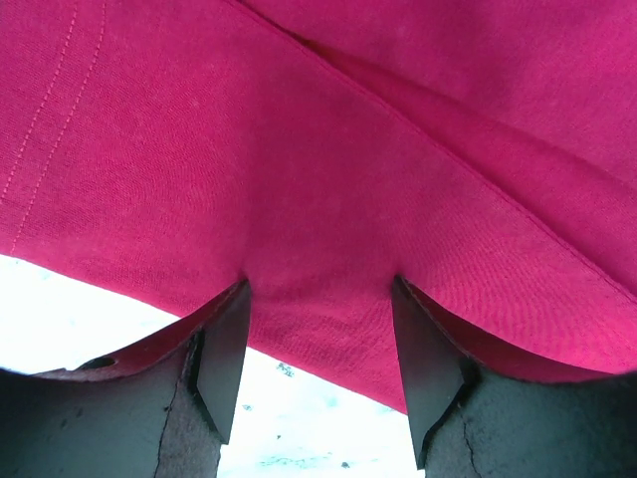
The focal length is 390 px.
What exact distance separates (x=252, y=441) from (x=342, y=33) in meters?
0.20

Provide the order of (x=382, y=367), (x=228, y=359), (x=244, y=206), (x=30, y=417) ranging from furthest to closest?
1. (x=382, y=367)
2. (x=244, y=206)
3. (x=228, y=359)
4. (x=30, y=417)

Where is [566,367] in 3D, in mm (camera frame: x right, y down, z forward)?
(43, 23, 69)

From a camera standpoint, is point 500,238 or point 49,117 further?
point 500,238

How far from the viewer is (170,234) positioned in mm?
138

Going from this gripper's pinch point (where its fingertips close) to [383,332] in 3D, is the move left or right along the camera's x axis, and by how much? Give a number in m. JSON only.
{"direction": "right", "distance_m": 0.026}

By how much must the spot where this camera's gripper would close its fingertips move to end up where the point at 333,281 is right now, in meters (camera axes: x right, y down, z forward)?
(0.005, -0.003, -0.001)

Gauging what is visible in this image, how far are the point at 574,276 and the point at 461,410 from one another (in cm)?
9.9

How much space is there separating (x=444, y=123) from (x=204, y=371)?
0.322 ft

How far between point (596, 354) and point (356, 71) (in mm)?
148

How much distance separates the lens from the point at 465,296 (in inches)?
5.89

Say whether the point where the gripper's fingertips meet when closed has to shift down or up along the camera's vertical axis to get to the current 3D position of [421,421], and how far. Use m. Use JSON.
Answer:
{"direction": "down", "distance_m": 0.031}

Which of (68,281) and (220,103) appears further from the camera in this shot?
(68,281)

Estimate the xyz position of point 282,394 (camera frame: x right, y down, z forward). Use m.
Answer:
(-0.020, 0.073, 0.185)

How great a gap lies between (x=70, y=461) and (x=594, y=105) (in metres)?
0.14

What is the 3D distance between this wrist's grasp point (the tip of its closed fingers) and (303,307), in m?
0.01

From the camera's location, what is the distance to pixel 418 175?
0.420 ft

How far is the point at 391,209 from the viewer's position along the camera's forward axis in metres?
0.13

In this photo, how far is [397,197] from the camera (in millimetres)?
132

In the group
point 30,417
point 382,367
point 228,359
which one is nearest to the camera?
point 30,417

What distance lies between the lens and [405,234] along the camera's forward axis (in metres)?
0.14

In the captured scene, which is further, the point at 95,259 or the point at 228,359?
the point at 95,259

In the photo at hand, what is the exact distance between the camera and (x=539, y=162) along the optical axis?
0.12 m

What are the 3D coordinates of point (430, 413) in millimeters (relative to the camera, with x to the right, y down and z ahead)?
(26, 43, 96)

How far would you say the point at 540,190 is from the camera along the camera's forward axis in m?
0.13

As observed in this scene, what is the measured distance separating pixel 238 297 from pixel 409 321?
55 mm

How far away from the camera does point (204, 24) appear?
0.10 meters
